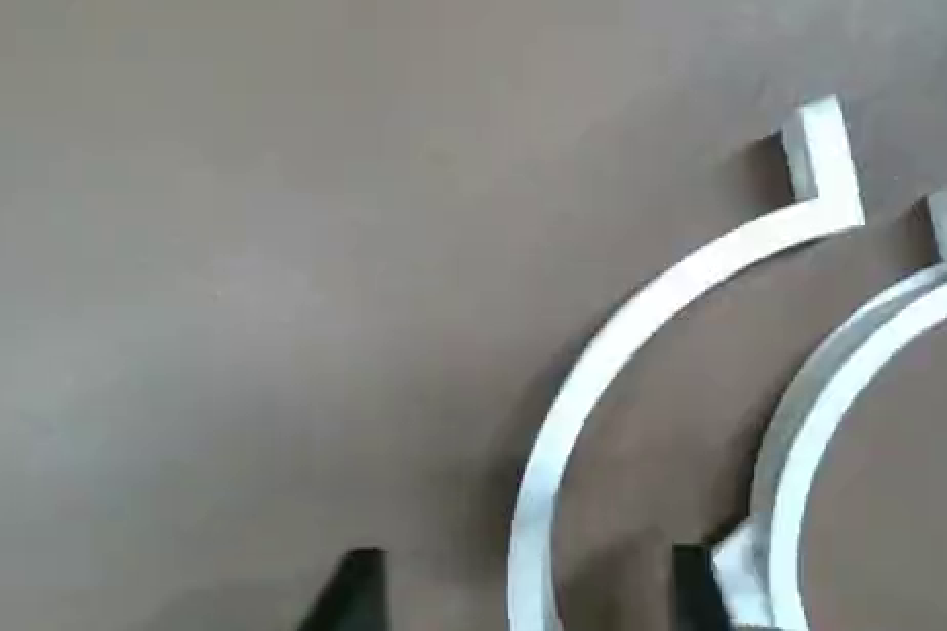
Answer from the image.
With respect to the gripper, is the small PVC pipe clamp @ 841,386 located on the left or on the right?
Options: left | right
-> right
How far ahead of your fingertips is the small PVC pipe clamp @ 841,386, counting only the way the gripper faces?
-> 0.4 in
